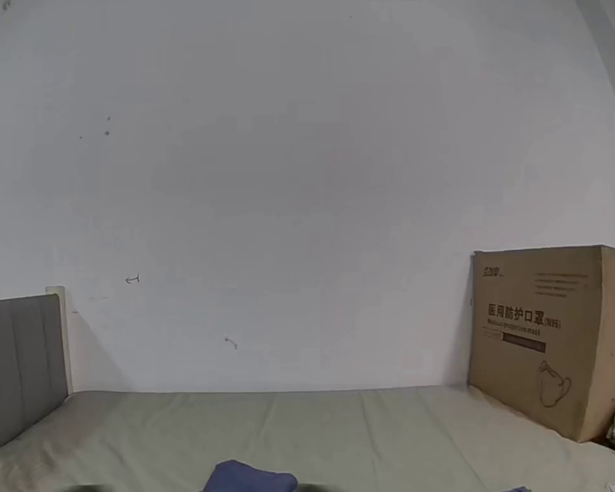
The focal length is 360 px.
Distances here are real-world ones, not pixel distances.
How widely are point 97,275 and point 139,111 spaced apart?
0.61 m

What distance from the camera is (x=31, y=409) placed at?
0.70m

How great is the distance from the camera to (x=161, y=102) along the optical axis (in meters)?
1.18

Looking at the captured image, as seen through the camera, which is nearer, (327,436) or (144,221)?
(327,436)

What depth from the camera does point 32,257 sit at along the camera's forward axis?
3.424 feet

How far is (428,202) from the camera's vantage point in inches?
51.80

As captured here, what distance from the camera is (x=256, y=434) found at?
0.78 meters

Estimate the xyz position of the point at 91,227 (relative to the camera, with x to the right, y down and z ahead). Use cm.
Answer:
(-72.0, -9.3, 109.5)

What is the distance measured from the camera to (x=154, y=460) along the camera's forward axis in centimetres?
59.3

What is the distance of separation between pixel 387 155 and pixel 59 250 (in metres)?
1.21

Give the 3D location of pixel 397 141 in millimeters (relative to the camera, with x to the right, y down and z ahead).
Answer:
(340, -385, 1314)

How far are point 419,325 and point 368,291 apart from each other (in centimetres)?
23.1

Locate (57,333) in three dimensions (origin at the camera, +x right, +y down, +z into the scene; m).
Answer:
(-0.792, 0.257, 0.941)

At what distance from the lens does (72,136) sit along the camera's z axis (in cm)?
111.0

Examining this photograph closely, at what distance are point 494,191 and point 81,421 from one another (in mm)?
1635

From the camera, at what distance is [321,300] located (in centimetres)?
121.5

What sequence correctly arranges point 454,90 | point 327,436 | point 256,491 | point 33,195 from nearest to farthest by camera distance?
1. point 256,491
2. point 327,436
3. point 33,195
4. point 454,90

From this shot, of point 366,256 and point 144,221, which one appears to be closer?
point 144,221

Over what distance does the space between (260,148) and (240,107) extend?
0.17 metres

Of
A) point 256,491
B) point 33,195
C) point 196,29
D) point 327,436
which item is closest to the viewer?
point 256,491

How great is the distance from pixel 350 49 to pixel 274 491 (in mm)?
1435

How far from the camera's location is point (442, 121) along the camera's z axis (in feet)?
4.45
